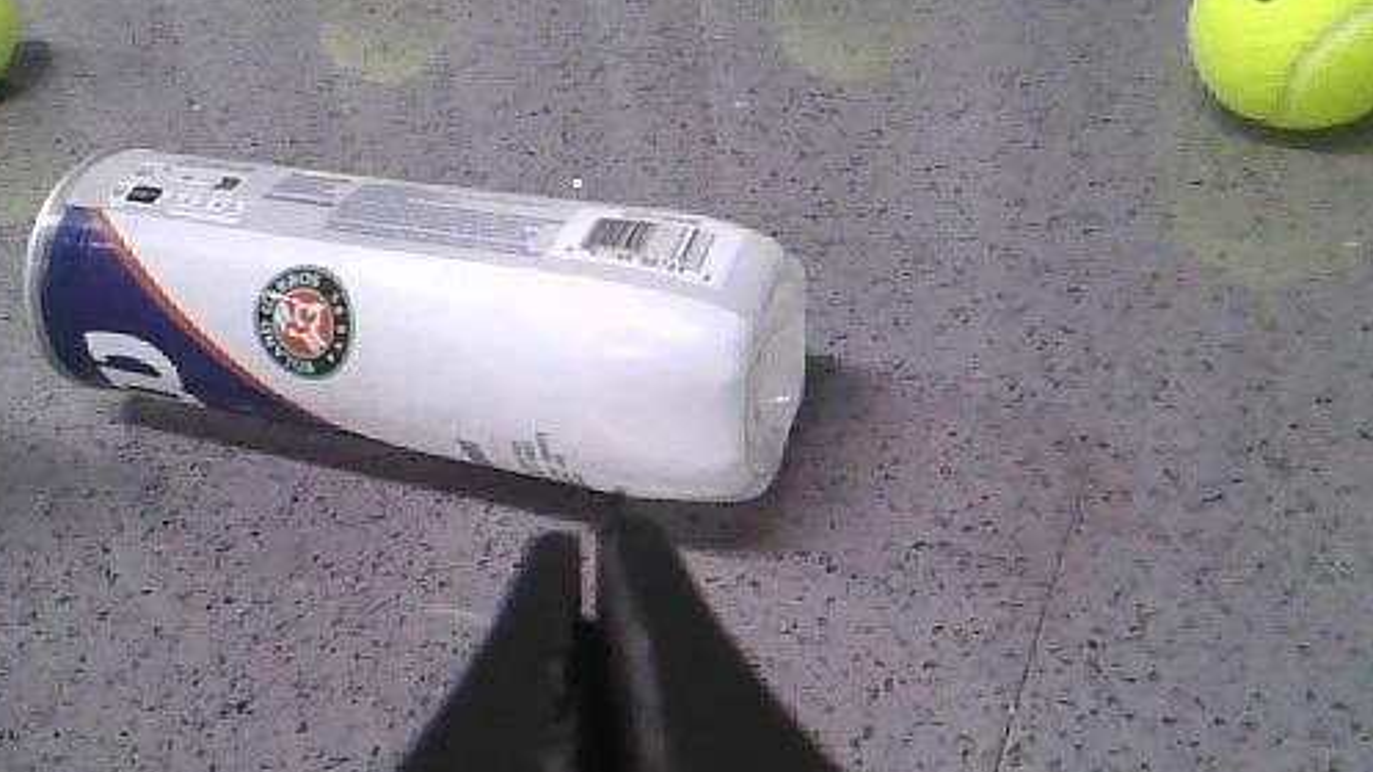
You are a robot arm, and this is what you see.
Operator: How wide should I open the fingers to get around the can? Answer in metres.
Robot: Best guess: 0.068 m.
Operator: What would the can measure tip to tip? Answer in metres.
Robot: Approximately 0.211 m.
